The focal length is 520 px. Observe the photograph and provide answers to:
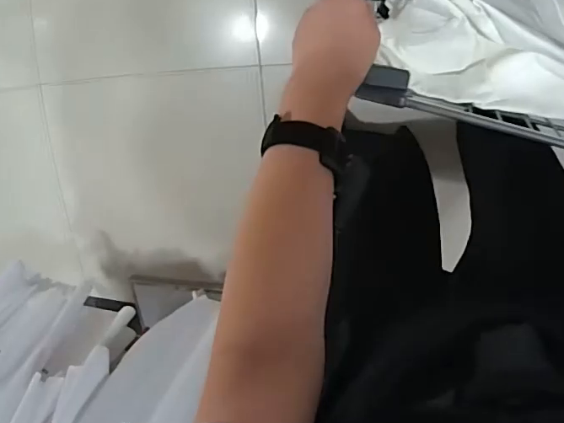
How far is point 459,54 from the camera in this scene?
1.656 ft

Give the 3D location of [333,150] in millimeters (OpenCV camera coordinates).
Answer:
(39, -47, 397)

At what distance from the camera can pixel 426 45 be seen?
1.665ft

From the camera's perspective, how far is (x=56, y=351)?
3.877 feet

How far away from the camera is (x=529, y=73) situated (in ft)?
1.626

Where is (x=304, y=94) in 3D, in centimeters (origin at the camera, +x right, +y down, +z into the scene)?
(1.7, -9.3, 40.9)

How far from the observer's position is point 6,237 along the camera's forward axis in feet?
6.343

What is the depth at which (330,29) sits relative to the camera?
434 millimetres

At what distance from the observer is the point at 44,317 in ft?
4.156

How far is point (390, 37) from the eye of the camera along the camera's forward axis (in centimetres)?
53.1

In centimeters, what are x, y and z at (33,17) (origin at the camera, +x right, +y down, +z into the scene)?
(-84.8, -60.9, 148.9)

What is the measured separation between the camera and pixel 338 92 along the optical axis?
1.367ft
